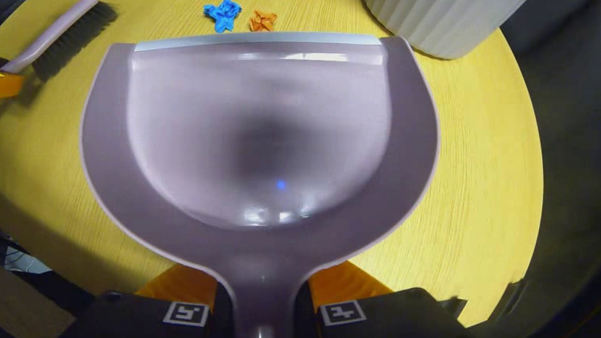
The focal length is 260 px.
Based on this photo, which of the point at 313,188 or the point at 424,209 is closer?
the point at 313,188

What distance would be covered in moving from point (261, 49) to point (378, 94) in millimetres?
87

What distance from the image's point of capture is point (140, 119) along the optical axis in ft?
0.47

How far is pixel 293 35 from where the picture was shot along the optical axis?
15.0 cm

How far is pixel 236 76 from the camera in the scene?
0.501 feet

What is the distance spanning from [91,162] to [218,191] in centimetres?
7.7

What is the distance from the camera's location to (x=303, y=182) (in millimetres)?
158

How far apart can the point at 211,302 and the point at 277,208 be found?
0.265 feet

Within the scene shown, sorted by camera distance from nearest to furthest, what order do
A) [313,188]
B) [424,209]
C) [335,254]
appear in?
1. [335,254]
2. [313,188]
3. [424,209]

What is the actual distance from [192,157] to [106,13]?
0.954 feet

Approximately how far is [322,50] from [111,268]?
26.7 cm

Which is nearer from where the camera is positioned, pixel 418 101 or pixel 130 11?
pixel 418 101

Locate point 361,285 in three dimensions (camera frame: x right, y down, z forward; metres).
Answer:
(0.028, 0.057, 0.098)

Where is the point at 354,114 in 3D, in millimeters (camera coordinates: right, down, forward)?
(37, -40, 164)

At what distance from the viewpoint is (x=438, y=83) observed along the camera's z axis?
25.9 centimetres

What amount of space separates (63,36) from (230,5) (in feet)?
0.74

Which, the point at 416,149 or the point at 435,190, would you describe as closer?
the point at 416,149

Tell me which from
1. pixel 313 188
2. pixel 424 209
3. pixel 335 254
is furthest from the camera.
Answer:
pixel 424 209

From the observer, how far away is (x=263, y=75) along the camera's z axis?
15.5cm

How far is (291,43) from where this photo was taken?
150 mm

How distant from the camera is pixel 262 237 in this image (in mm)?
140

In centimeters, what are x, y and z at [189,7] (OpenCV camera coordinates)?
(-13.7, -23.2, 24.1)

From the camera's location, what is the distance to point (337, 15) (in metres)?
0.27
